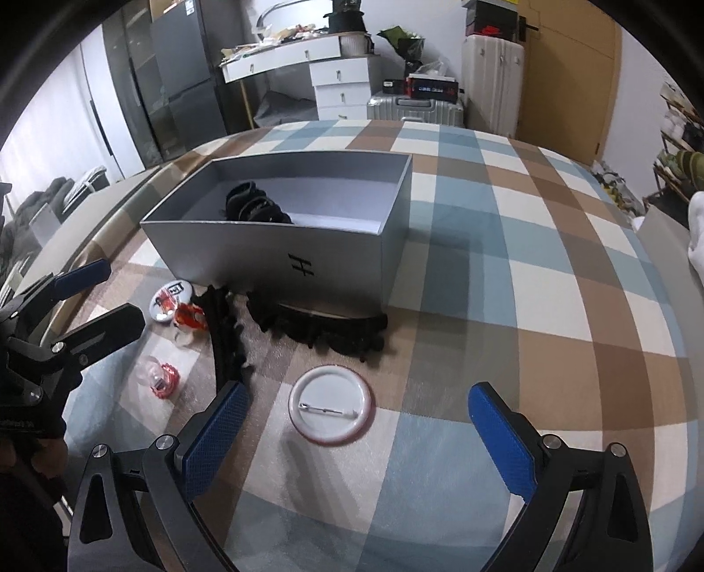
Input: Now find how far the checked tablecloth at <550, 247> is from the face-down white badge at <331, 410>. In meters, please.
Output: 0.220 m
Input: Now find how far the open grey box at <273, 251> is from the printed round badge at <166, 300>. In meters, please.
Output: 0.118 m
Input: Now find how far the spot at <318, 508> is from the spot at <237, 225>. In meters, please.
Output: 0.143 m
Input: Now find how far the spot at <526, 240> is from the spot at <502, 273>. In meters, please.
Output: 0.056 m
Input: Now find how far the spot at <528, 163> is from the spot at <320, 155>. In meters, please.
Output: 0.324 m
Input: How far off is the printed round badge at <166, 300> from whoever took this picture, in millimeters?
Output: 174 mm
